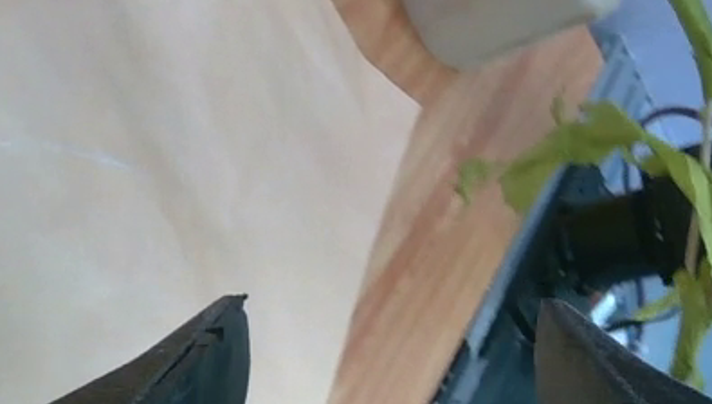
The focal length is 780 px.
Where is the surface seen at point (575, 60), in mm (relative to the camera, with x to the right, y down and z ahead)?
(192, -123, 673)

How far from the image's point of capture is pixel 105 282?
28.4 centimetres

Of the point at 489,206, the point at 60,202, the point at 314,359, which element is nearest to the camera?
the point at 60,202

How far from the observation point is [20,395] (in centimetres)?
25.3

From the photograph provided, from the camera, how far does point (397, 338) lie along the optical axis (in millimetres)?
402

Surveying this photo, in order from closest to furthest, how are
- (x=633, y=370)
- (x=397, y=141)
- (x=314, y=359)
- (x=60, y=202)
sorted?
(x=633, y=370) → (x=60, y=202) → (x=314, y=359) → (x=397, y=141)

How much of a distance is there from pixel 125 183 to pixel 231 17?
10.2cm

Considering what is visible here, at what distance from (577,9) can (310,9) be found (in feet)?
0.514

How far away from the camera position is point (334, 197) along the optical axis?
394mm

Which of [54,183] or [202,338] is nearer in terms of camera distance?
[202,338]

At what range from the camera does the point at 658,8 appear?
732 millimetres

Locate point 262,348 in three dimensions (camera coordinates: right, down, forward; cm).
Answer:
(-3.9, 6.3, 33.3)

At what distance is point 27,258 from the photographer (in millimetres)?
265

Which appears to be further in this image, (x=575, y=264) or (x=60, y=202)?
(x=575, y=264)

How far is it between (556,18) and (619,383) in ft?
1.278

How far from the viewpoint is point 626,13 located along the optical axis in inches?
29.46

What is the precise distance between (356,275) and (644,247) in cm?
22.0

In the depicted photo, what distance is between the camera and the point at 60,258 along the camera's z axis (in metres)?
0.273

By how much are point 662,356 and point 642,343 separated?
0.038 metres

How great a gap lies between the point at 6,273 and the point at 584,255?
38.2 centimetres

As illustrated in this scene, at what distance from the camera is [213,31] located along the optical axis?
35.0cm

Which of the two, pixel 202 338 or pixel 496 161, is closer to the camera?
pixel 202 338

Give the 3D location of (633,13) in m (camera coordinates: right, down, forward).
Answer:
(0.270, -0.183, 0.745)
